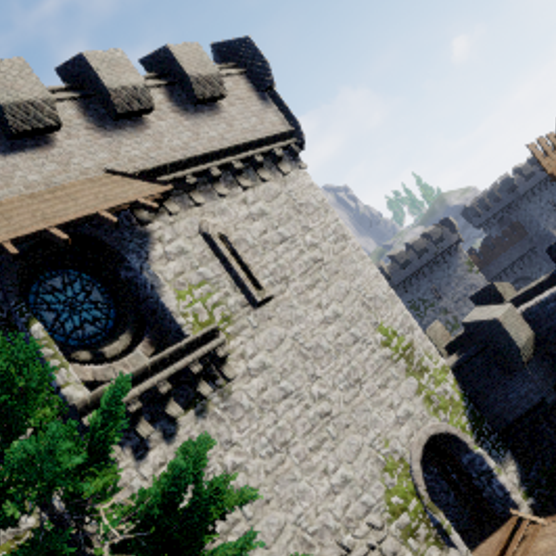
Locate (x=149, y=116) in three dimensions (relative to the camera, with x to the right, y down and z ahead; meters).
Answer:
(-3.43, -4.32, 18.56)

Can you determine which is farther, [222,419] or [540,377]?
[540,377]

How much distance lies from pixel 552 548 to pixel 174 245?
1286 cm

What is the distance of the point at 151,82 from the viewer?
757 inches

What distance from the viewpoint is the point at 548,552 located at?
17217 mm

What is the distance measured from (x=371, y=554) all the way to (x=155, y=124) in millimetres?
12422

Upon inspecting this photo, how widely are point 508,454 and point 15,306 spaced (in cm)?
1537

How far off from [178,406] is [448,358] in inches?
628

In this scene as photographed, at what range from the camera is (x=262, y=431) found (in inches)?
621

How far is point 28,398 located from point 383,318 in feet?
44.4

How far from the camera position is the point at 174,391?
49.1ft

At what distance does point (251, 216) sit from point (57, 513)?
1199 cm

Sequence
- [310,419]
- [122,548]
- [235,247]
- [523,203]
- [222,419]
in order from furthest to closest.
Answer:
[523,203] > [235,247] > [310,419] > [222,419] > [122,548]

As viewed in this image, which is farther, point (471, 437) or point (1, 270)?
point (471, 437)

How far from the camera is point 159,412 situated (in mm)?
14481

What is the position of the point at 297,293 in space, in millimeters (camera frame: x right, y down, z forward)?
(599, 498, 18949)

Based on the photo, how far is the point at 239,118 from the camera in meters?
20.9

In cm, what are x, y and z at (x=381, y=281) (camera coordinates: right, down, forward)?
(339, 16, 2154)

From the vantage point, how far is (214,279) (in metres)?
17.4

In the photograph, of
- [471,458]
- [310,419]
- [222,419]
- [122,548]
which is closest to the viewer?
[122,548]

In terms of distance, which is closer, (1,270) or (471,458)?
(1,270)

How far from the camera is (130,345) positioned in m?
15.8

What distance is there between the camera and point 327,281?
65.5 feet
